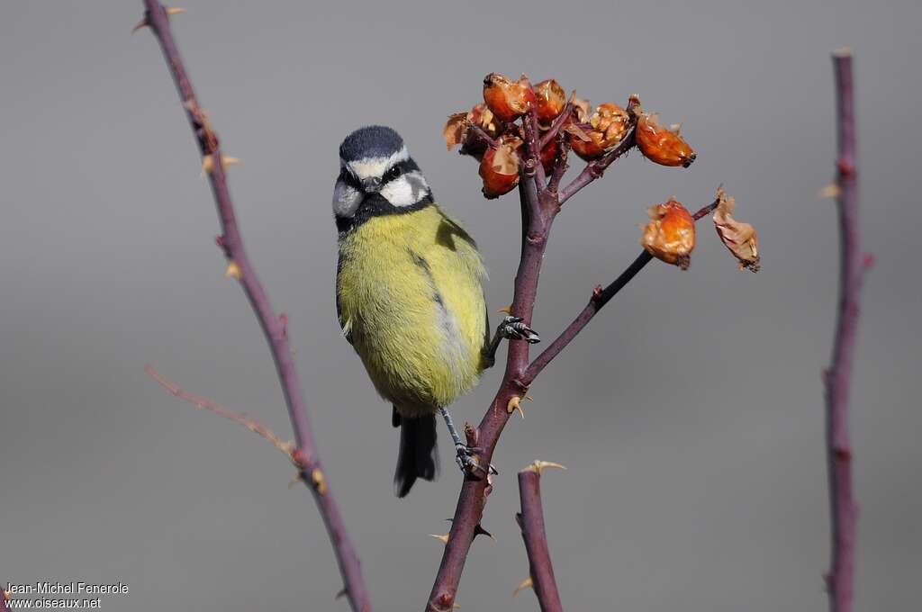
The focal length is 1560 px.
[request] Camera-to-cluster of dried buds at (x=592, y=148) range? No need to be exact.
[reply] Around 446 millimetres.
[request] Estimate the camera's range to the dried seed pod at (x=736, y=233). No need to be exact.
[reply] Around 434 millimetres.
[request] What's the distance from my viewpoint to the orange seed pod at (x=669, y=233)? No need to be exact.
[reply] Around 415 millimetres.
